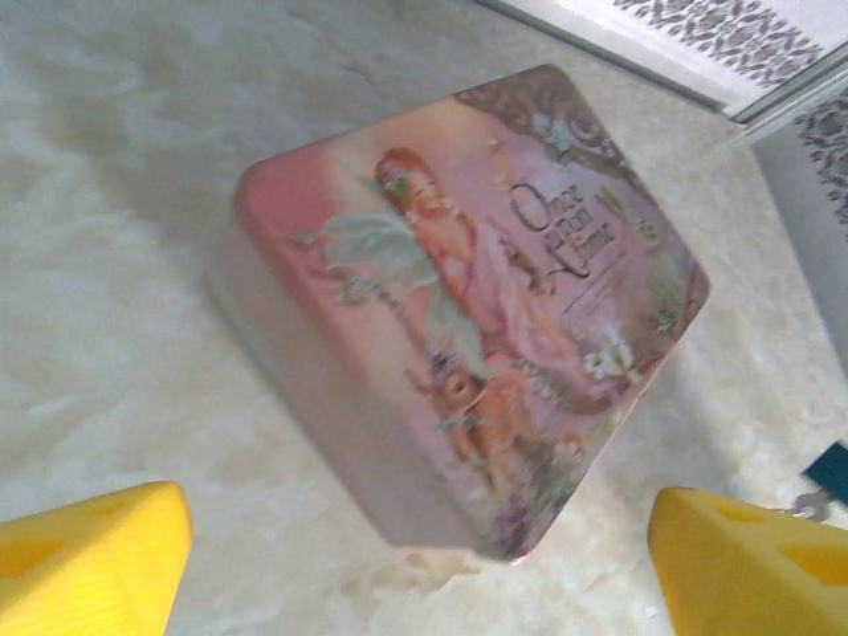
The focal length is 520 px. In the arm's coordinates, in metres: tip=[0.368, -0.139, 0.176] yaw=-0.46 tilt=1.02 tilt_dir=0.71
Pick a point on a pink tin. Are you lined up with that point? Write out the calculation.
Pink tin: pixel (455, 278)
Going straight down, the gripper lands at: (214, 543)
Gap right in the picture ~ 0.061 m
Gap up in the picture ~ 0.103 m
Picture right, in the arm's axes = (cos(yaw), sin(yaw)) = (cos(-0.46), sin(-0.46)) = (0.896, -0.444)
Picture up, in the arm's axes = (-sin(yaw), cos(yaw)) = (0.444, 0.896)
Move = gap right * picture right + gap up * picture up = 0.061 * (0.896, -0.444) + 0.103 * (0.444, 0.896) = (0.100, 0.065) m
Goal = tip + move = (0.368, -0.139) + (0.100, 0.065) = (0.468, -0.074) m
Distance to move = sqrt(0.100**2 + 0.065**2) = 0.119 m
Lined up (within 0.02 m)? 0.119 >= 0.02, so no
